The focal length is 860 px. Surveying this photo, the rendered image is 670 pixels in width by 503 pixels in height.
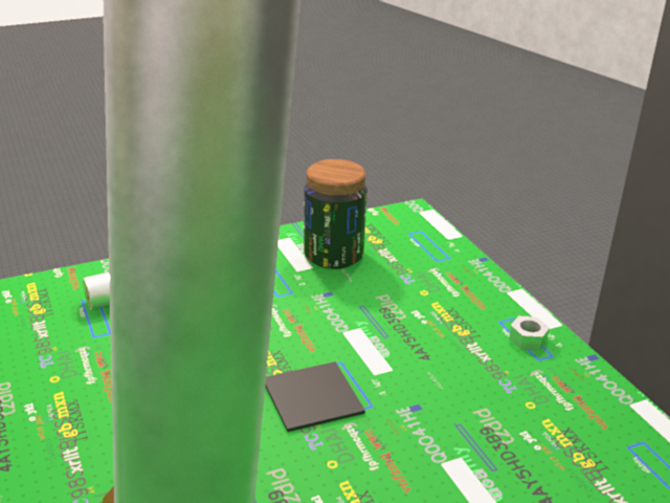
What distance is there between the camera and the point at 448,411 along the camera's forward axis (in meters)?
0.756

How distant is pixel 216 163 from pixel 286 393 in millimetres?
491

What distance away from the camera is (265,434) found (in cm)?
72.3

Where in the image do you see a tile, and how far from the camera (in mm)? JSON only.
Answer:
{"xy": [313, 396], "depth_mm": 760}

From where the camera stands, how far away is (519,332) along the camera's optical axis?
2.723 ft

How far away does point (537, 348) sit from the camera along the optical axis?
0.833 metres

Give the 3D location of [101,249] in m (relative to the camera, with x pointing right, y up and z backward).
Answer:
(-0.756, 0.005, -2.746)

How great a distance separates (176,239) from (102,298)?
57.7 cm

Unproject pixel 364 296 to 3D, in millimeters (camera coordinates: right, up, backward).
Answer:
(31, -47, -907)

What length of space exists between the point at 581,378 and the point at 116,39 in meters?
0.626

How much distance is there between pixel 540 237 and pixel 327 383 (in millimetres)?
2234

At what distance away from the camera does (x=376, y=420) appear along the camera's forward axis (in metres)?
0.742

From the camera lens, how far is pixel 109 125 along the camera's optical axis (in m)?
0.310

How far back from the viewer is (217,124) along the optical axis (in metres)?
0.290

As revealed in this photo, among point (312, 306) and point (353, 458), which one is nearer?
point (353, 458)

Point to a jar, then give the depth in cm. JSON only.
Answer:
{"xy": [334, 214], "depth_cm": 90.8}

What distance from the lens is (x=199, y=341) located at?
1.097 ft

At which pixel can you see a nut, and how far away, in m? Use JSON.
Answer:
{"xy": [529, 333], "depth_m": 0.829}

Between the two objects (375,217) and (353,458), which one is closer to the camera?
(353,458)

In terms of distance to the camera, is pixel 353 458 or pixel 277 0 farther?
pixel 353 458
